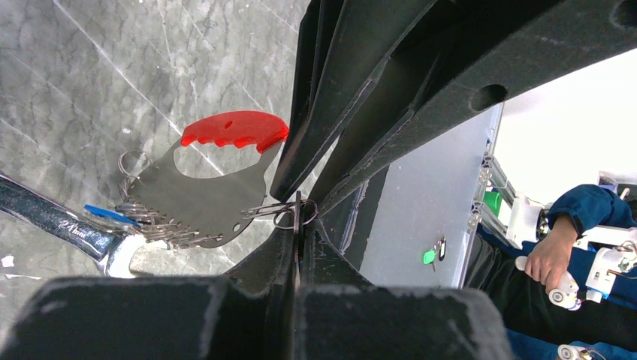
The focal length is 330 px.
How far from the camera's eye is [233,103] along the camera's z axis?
30.4cm

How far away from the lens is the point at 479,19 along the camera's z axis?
0.266 ft

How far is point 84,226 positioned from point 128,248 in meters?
0.04

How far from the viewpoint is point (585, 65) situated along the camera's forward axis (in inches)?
2.94

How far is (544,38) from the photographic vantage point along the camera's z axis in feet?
0.23

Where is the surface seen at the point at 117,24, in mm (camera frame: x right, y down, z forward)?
(-145, -115, 233)

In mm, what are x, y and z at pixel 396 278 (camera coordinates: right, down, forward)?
(134, 165, 552)

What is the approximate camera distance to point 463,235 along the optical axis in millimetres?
753

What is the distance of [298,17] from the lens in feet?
1.14

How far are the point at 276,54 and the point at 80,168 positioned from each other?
20.4 centimetres

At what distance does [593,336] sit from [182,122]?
3.573 ft

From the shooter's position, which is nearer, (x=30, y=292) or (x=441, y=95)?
(x=441, y=95)

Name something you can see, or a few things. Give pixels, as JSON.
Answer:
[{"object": "keys", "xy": [146, 222]}, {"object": "keyring", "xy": [203, 191]}]

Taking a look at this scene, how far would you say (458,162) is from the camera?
688mm

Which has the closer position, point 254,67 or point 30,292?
point 30,292

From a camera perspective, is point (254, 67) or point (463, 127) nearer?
point (254, 67)

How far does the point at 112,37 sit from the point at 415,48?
0.23 m

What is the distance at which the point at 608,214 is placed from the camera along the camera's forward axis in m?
0.86
